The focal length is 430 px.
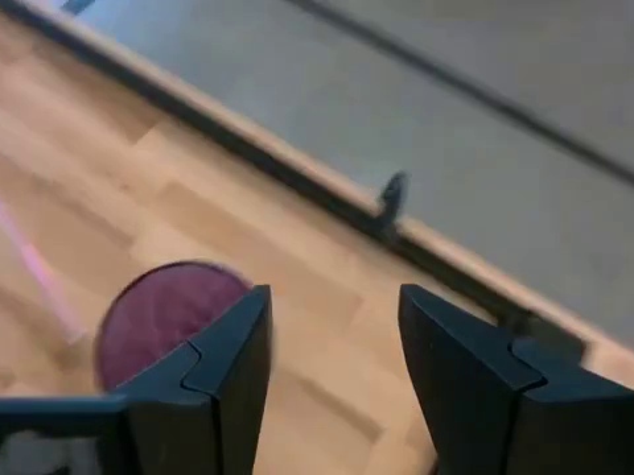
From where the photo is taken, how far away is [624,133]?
1.634m

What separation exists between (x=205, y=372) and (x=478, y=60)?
1840 millimetres

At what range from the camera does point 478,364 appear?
0.070 m

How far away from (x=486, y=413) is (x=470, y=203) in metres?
1.351

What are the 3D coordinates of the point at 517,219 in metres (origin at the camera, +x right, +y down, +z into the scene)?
(0.617, -0.056, 1.341)

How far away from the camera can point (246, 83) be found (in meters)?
1.401

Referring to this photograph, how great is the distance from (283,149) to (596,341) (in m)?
0.346

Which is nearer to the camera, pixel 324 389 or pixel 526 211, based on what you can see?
pixel 324 389

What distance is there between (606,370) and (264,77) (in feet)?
4.251

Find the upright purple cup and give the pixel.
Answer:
(161, 323)

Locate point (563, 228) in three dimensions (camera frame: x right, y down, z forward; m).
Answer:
(0.769, -0.028, 1.357)

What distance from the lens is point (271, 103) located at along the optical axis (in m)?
1.382

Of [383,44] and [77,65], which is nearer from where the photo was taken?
[77,65]

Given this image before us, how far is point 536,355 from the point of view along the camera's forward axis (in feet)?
0.231

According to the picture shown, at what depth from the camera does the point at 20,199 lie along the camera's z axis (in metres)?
0.396

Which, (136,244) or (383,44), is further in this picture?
(383,44)

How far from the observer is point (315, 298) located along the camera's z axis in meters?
0.394

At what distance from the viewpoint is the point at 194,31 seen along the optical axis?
146.1cm
